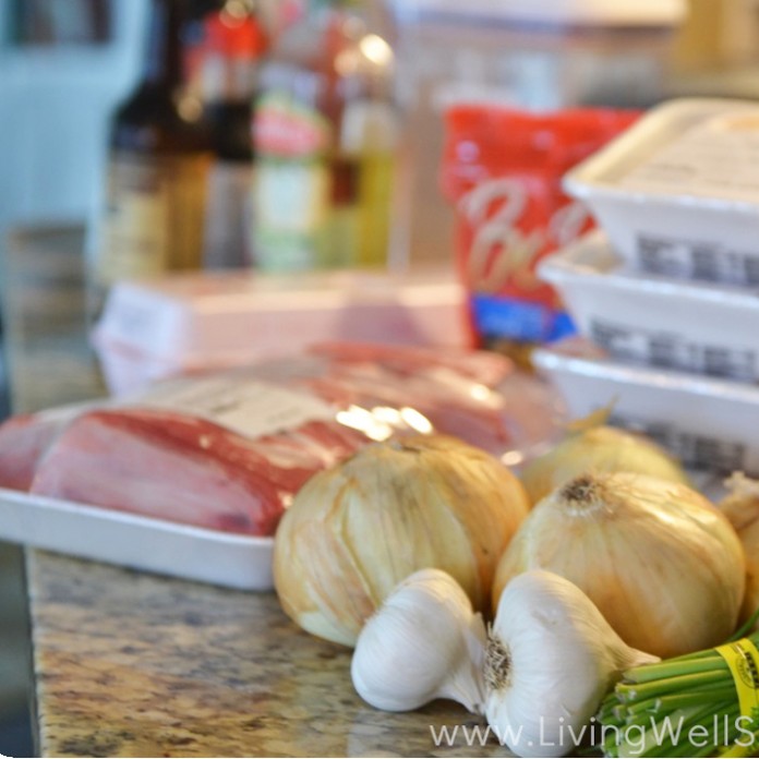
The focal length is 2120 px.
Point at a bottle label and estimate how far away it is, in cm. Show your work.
Pixel: (290, 185)
Endpoints: (286, 94), (292, 268)
Apparent span = sqrt((292 - 286)^2 + (268 - 94)^2) = 174 px
Real span ≈ 9.5 cm
Distance = focal length * real span / apparent span = 2120 * 9.5 / 174 = 115.7 cm
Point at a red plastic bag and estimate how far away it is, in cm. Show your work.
Pixel: (517, 209)
Endpoints: (500, 348), (528, 113)
Apparent span = sqrt((528 - 500)^2 + (348 - 113)^2) = 237 px
Real span ≈ 12.1 cm
Distance = focal length * real span / apparent span = 2120 * 12.1 / 237 = 108.2 cm
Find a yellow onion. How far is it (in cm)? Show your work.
Pixel: (392, 529)
Endpoints: (276, 582), (513, 476)
Apparent span = sqrt((513 - 276)^2 + (582 - 476)^2) = 260 px
Real span ≈ 9.4 cm
Distance = focal length * real span / apparent span = 2120 * 9.4 / 260 = 76.6 cm
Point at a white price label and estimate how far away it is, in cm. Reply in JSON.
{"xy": [727, 161], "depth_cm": 90.2}
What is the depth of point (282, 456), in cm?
83.7
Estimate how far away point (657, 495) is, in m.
0.750
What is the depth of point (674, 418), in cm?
91.9
